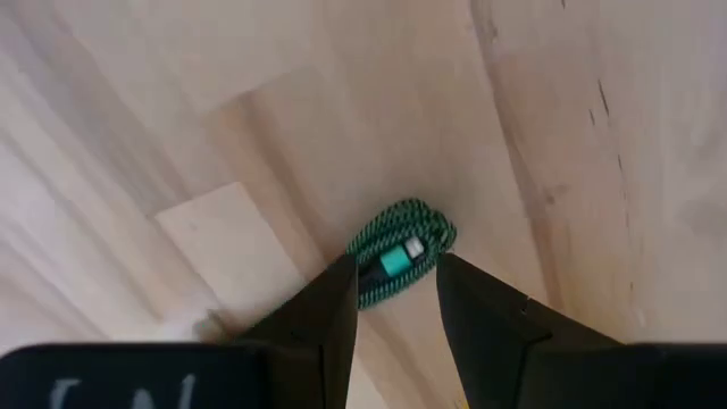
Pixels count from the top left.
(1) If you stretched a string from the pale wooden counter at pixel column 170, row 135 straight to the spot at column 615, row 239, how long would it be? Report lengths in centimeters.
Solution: 17.3 cm.
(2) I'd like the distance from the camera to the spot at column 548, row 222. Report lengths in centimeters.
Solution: 14.2 cm.
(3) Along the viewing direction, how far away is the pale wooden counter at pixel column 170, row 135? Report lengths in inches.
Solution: 5.1 in.
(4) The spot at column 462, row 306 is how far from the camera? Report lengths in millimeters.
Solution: 86 mm.
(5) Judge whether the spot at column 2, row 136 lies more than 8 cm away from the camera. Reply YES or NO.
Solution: YES.
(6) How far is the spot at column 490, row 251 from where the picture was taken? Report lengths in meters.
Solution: 0.150 m.
